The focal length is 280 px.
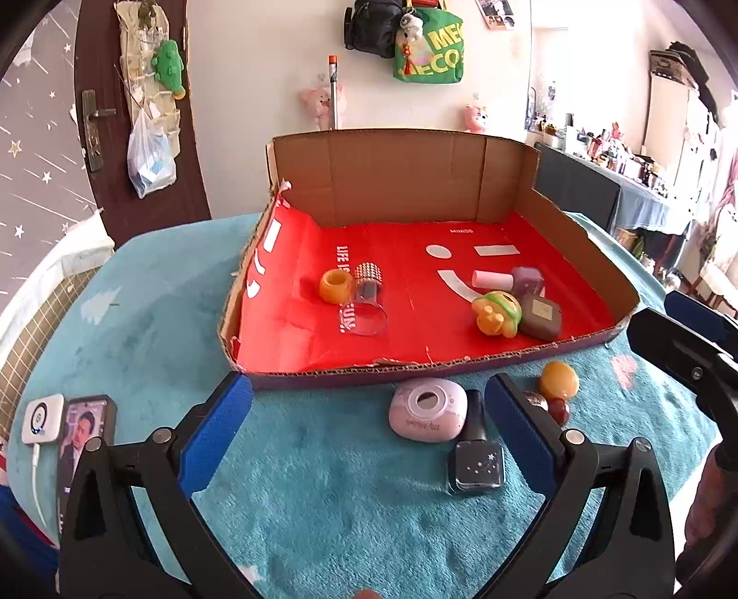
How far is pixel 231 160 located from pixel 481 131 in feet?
4.143

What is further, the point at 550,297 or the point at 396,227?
the point at 396,227

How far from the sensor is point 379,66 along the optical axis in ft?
3.273

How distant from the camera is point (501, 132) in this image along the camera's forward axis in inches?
49.09

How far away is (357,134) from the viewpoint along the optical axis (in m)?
0.314

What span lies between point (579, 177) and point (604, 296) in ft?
4.097

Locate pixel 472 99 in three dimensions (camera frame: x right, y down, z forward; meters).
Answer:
(0.536, -0.993, 1.127)

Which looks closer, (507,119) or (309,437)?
(309,437)

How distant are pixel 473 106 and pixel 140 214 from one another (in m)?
1.516

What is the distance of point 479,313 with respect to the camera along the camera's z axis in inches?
9.02

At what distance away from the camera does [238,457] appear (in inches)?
6.25

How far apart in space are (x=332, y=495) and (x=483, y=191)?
1.339 ft

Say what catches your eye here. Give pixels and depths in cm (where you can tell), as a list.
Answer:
- pink round case [427,410]: 16.7 cm
- open cardboard tray [401,184]: 36.4 cm
- orange ring [336,286]
- phone [76,443]
- dark starred bottle [475,461]: 14.4 cm
- clear bottle [367,304]

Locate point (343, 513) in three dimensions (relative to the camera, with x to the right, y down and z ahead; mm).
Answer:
(-14, 133, 135)

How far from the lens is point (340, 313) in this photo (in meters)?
0.263

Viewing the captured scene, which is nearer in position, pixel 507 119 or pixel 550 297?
pixel 550 297

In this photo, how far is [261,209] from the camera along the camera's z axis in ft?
4.593

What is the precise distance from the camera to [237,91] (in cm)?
98.3
